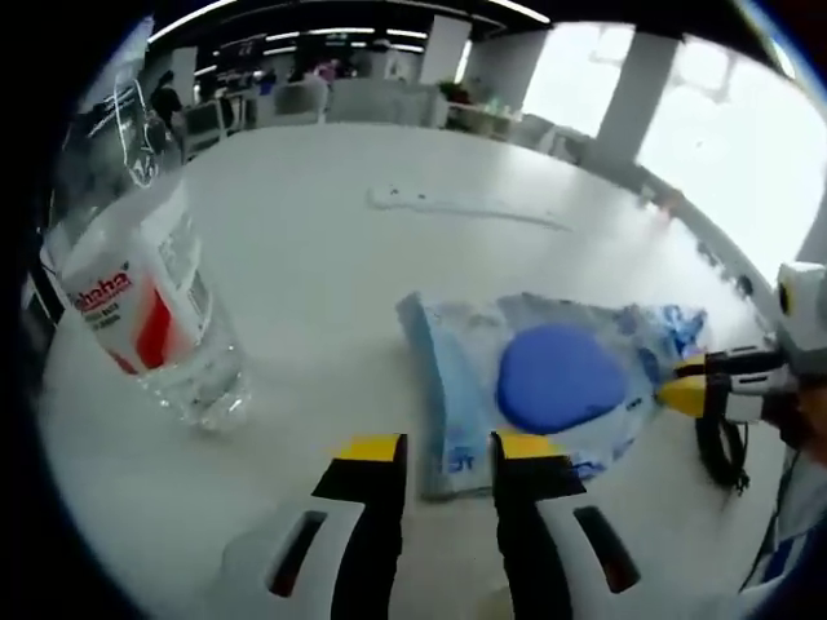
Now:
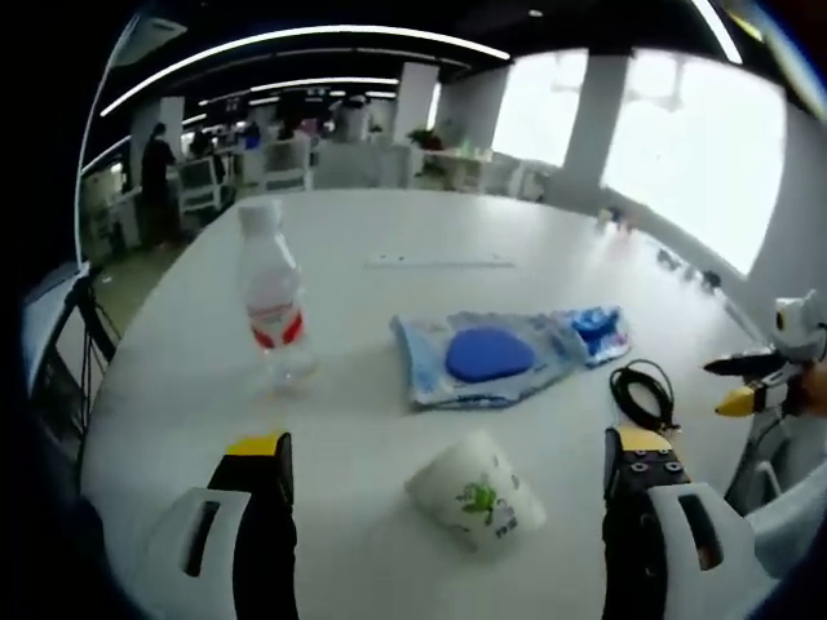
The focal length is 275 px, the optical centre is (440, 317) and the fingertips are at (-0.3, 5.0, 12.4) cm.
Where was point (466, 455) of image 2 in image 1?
out of view
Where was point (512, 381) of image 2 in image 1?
[601, 431]
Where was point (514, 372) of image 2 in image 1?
[605, 413]
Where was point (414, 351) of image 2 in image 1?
[441, 367]
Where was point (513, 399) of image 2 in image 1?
[605, 464]
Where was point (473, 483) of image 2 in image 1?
out of view
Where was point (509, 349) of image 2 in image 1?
[596, 368]
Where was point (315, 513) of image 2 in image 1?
out of view
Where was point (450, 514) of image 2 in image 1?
out of view
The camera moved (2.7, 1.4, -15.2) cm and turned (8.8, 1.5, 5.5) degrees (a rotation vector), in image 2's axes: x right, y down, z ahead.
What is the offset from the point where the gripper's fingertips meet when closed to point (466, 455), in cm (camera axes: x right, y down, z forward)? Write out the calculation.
In image 1: out of view, so can't triangulate
Estimated depth ~ 15.7 cm
Right of the camera ~ 1.6 cm
Down from the camera ~ 8.6 cm
From the fingertips = (right, down, depth) - fingertips = (1.6, 8.6, 15.7) - (-0.3, 5.0, 12.4) = (1.9, 3.6, 3.3) cm
Between the fingers? no
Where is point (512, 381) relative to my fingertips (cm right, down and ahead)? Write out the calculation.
In image 1: (601, 431)
Lens distortion: too large to triangulate
Estimated depth ~ 28.6 cm
Right of the camera ~ 7.7 cm
Down from the camera ~ 7.0 cm
From the fingertips = (right, down, depth) - fingertips = (7.7, 7.0, 28.6) - (-0.3, 5.0, 12.4) = (8.0, 2.0, 16.2) cm
Between the fingers? no
